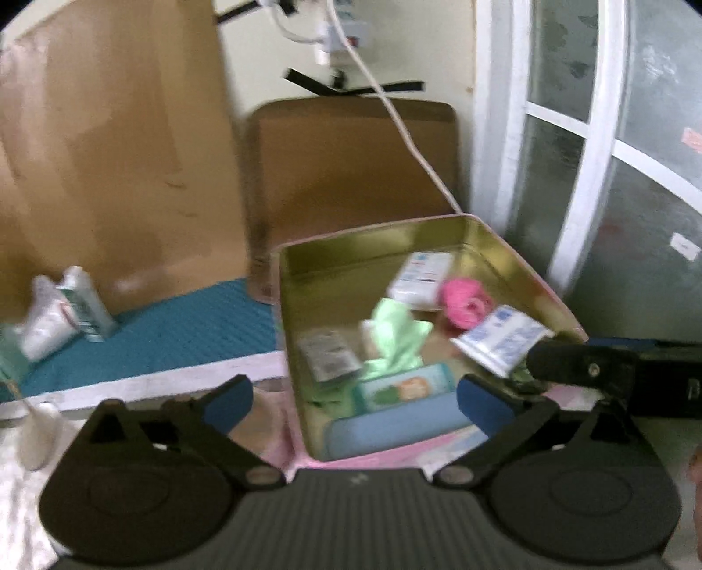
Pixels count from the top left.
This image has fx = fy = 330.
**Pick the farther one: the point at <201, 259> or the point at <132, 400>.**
The point at <201, 259>

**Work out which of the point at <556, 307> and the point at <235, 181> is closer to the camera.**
The point at <556, 307>

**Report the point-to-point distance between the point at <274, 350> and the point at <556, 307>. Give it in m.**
Roughly 0.347 meters

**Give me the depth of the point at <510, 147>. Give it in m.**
Roughly 0.499 meters

